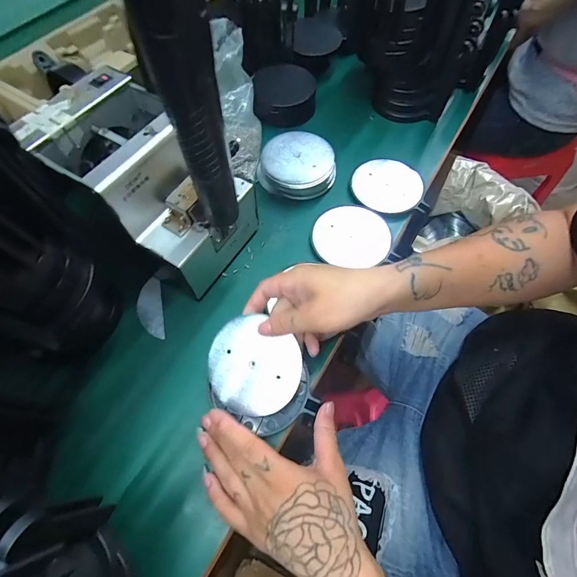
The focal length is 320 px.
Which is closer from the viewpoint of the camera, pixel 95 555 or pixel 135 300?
pixel 95 555

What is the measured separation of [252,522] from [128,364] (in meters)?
0.192

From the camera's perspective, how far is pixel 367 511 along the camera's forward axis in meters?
0.399

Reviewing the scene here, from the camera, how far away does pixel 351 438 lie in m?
0.489

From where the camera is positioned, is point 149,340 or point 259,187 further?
point 259,187

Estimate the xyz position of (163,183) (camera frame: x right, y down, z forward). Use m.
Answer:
(-0.124, -0.103, 0.316)

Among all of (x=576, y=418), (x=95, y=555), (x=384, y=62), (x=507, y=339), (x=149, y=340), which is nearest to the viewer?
(x=95, y=555)

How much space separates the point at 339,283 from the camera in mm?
273

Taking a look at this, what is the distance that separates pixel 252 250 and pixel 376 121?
0.303 meters

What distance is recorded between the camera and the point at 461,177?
2.141ft

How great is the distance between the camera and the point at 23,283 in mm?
248

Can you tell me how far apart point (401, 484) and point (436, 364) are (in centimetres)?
17.0

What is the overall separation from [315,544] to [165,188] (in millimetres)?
337

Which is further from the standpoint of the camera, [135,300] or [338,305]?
[135,300]

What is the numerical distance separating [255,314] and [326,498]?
0.542 ft

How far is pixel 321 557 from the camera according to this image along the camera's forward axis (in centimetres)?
23.8

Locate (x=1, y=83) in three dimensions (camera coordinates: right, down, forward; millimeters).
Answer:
(-346, -247, 386)

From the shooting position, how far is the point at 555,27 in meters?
0.587

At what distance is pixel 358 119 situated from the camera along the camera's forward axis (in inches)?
19.84

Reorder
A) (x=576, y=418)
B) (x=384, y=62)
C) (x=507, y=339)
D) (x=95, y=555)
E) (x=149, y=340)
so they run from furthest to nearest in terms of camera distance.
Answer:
(x=384, y=62) > (x=507, y=339) > (x=149, y=340) > (x=576, y=418) > (x=95, y=555)

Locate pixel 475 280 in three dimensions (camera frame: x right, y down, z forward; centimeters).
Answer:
(17.6, -0.8, 30.1)

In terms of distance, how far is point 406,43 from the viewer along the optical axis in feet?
1.468

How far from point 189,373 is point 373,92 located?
496mm
